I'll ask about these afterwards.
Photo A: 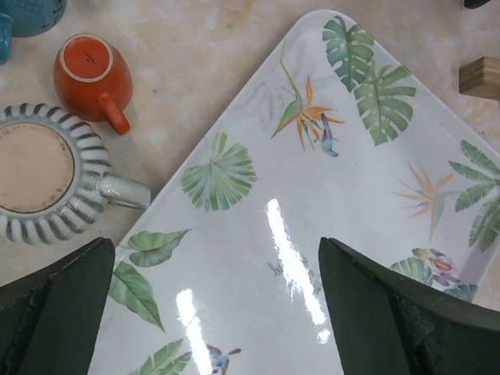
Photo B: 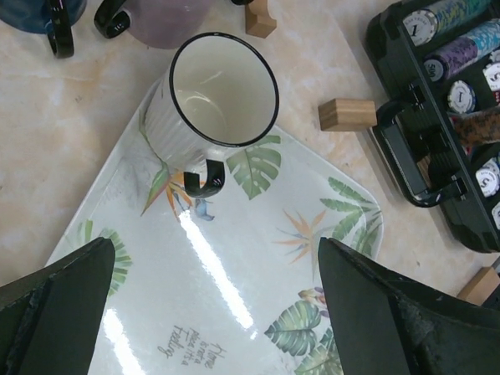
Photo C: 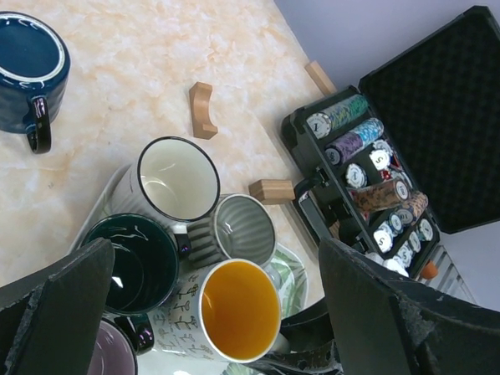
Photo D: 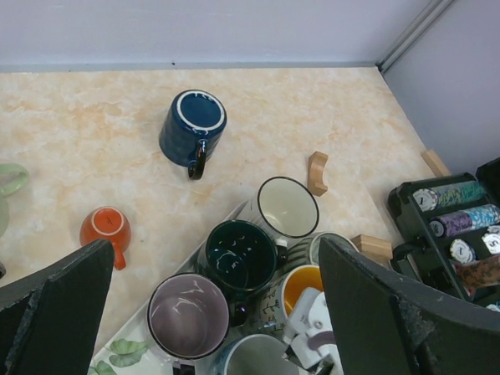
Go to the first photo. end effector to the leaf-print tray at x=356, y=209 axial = 14.1 cm.
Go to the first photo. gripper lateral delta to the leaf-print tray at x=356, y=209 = Right by 13.9 cm.
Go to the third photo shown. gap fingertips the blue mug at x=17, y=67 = 27.8 cm.
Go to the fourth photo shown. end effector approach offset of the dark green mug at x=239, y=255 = 17.3 cm.
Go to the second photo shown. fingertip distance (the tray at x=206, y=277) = 20.1 cm.
